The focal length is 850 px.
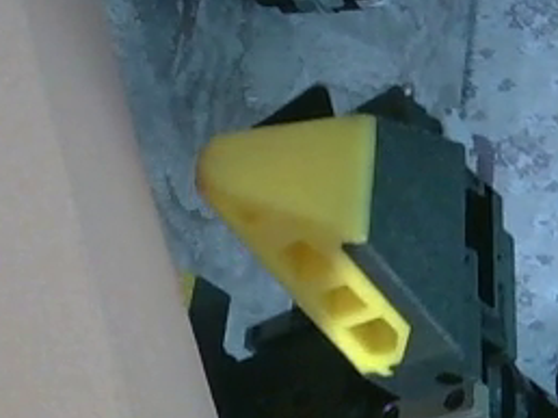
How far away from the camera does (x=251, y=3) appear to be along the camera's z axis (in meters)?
0.396

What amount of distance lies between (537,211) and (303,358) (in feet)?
1.789

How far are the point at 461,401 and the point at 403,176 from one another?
5.5 centimetres

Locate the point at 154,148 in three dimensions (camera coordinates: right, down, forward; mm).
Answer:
(-49, -23, 333)

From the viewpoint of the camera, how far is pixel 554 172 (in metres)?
0.754

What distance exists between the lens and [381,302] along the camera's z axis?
0.184 meters

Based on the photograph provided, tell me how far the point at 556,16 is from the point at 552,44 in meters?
0.023

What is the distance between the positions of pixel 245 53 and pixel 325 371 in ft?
0.628

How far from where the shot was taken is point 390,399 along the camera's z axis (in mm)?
221

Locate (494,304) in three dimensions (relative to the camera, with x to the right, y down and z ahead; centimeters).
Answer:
(5.2, 2.4, 21.8)

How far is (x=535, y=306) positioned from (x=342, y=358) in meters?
0.543

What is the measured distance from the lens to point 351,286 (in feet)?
0.607

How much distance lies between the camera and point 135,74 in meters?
0.320

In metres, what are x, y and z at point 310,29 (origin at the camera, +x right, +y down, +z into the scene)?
(0.014, -0.089, 0.451)

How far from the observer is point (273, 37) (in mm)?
417

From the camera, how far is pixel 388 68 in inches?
21.80

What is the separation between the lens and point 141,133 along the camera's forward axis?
1.068ft
